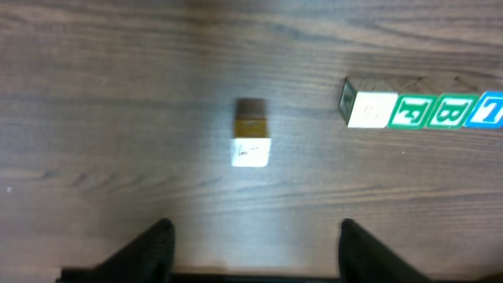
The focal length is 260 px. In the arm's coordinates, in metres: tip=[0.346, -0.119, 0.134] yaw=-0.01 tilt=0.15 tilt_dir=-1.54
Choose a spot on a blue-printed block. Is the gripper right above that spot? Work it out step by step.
Blue-printed block: at (486, 116)
Spot straight below the gripper: (250, 86)
Offset right in the image ~ 0.181 m
Offset up in the image ~ -0.011 m
Image right, in the arm's axes = (cos(yaw), sin(yaw)) = (cos(-0.01), sin(-0.01)) = (1.000, -0.010)
Image up, in the arm's axes = (-sin(yaw), cos(yaw)) = (0.010, 1.000)
Move = offset right * image right + offset up * image up = 0.181 * (1.000, -0.010) + (-0.011) * (0.010, 1.000) = (0.181, -0.013) m
New position = tip + move = (0.346, -0.119) + (0.181, -0.013) = (0.527, -0.132) m
Length of the move = sqrt(0.181**2 + (-0.013)**2) = 0.181 m
Lined up (within 0.02 m)? 0.181 >= 0.02, so no
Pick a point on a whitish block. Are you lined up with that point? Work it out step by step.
Whitish block: at (250, 148)
Spot straight below the gripper: (250, 86)
Offset right in the image ~ 0.000 m
Offset up in the image ~ -0.042 m
Image right, in the arm's axes = (cos(yaw), sin(yaw)) = (cos(-0.01), sin(-0.01)) = (1.000, -0.010)
Image up, in the arm's axes = (-sin(yaw), cos(yaw)) = (0.010, 1.000)
Move = offset right * image right + offset up * image up = 0.000 * (1.000, -0.010) + (-0.042) * (0.010, 1.000) = (0.000, -0.042) m
New position = tip + move = (0.346, -0.119) + (0.000, -0.042) = (0.346, -0.161) m
Length of the move = sqrt(0.000**2 + (-0.042)**2) = 0.042 m
Lined up (within 0.02 m)? 0.042 >= 0.02, so no
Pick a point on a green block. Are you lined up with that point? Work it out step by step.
Green block: at (414, 105)
Spot straight below the gripper: (250, 86)
Offset right in the image ~ 0.122 m
Offset up in the image ~ -0.002 m
Image right, in the arm's axes = (cos(yaw), sin(yaw)) = (cos(-0.01), sin(-0.01)) = (1.000, -0.010)
Image up, in the arm's axes = (-sin(yaw), cos(yaw)) = (0.010, 1.000)
Move = offset right * image right + offset up * image up = 0.122 * (1.000, -0.010) + (-0.002) * (0.010, 1.000) = (0.122, -0.003) m
New position = tip + move = (0.346, -0.119) + (0.122, -0.003) = (0.468, -0.122) m
Length of the move = sqrt(0.122**2 + (-0.003)**2) = 0.122 m
Lined up (within 0.02 m)? 0.122 >= 0.02, so no
